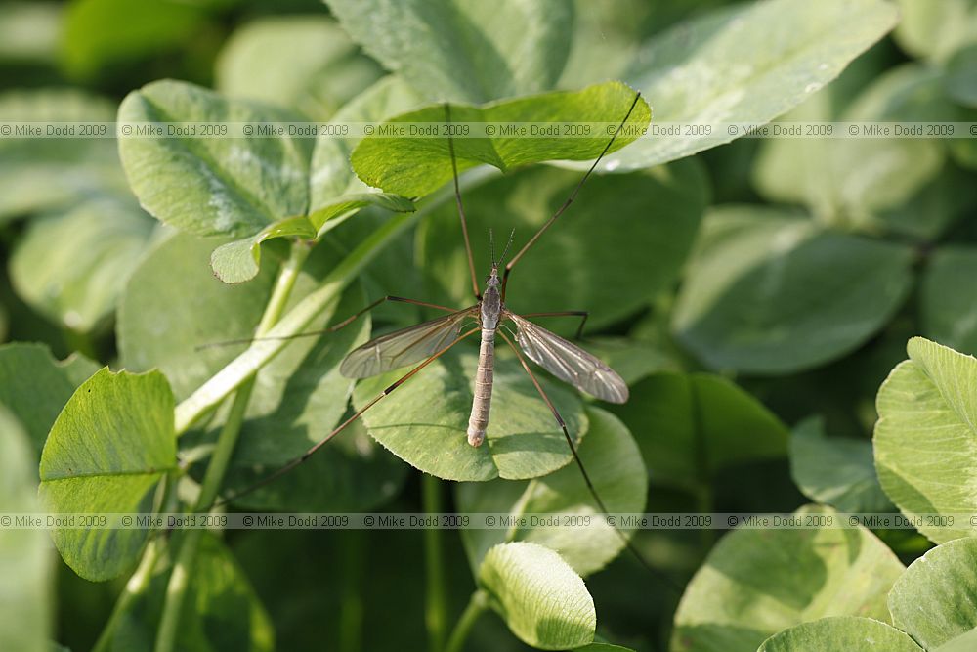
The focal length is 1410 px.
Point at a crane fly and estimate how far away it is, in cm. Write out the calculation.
Location: (490, 327)
Endpoints: (225, 499), (584, 312)
Span in pixels = sqrt((584 - 225)^2 + (499 - 312)^2) = 405 px
True span: about 5.8 cm
Distance = focal length * true span / span in pixels = 1410 * 5.8 / 405 = 20.2 cm
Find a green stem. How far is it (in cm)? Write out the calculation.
Location: (310, 307)
Endpoints: (175, 424), (486, 166)
Span in pixels = sqrt((486 - 175)^2 + (424 - 166)^2) = 404 px
True span: about 5.6 cm
Distance = focal length * true span / span in pixels = 1410 * 5.6 / 404 = 19.5 cm
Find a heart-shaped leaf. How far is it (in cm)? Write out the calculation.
Location: (495, 152)
Endpoints: (355, 166), (648, 108)
Span in pixels = sqrt((648 - 355)^2 + (166 - 108)^2) = 299 px
True span: about 3.8 cm
Distance = focal length * true span / span in pixels = 1410 * 3.8 / 299 = 17.9 cm
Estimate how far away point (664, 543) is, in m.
0.240
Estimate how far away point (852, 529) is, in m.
0.184
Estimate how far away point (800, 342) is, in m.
0.245
